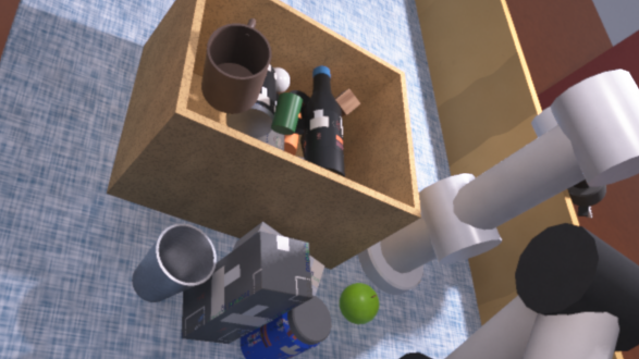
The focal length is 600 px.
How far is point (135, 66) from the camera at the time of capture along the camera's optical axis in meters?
0.986

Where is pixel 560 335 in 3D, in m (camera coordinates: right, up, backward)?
(0.243, -0.157, -0.616)

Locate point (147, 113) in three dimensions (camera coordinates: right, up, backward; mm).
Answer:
(-234, 90, -818)

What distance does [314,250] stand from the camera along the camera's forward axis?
0.990m

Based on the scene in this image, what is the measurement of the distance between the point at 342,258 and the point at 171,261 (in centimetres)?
29.9

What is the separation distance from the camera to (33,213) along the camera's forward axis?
774 mm

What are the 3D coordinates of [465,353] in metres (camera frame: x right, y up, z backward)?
(0.173, -0.206, -0.727)

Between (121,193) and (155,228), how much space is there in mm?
71

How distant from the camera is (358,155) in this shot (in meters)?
1.079

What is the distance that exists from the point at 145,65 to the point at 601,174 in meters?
0.681

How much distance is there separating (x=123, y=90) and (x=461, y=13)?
3.131 feet

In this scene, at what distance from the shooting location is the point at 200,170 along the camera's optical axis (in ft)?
2.630

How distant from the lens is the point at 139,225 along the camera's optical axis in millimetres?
860

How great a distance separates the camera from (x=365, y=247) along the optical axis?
980 millimetres

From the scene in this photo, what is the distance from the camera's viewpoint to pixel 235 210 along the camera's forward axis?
2.908 ft

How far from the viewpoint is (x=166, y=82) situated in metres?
0.795
